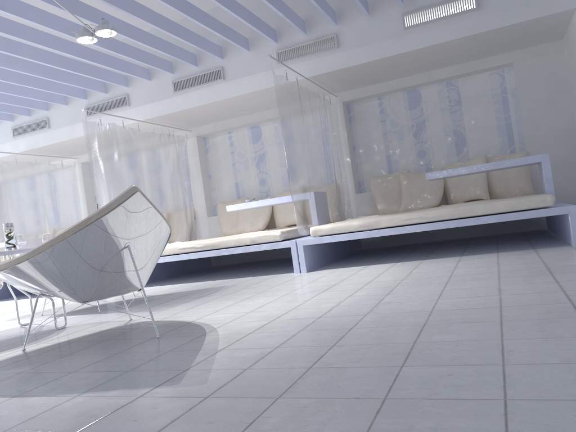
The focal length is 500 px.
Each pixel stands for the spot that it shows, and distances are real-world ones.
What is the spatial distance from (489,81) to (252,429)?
5.67 m

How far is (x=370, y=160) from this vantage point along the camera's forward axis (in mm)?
6415

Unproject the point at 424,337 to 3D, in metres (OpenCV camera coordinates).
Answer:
(0.48, 0.43, 1.76)

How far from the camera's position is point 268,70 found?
560 cm

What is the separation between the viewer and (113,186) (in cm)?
560

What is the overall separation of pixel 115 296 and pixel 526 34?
4637 millimetres

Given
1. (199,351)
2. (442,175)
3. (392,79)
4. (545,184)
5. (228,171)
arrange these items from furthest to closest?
(228,171) > (392,79) > (442,175) > (545,184) > (199,351)

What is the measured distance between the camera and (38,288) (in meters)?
2.49

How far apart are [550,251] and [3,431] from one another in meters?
3.47

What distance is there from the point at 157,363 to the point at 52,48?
407cm

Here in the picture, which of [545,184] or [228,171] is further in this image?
[228,171]

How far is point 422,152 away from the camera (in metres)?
6.17

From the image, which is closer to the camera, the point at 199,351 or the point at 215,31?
the point at 199,351

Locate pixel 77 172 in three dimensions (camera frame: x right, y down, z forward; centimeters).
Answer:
(-339, -69, 805)

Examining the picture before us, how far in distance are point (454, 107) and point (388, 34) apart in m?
1.45

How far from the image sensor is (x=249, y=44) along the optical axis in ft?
18.6

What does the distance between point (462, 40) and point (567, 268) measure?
2.95m

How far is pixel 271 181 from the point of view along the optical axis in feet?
22.9

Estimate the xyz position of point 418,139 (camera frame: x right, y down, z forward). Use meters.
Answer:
(1.61, -0.94, 6.18)

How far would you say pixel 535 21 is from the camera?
4661mm

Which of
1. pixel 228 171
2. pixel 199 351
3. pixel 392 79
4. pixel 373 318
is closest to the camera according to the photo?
pixel 199 351

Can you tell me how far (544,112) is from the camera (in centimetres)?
545

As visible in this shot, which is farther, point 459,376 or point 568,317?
point 568,317
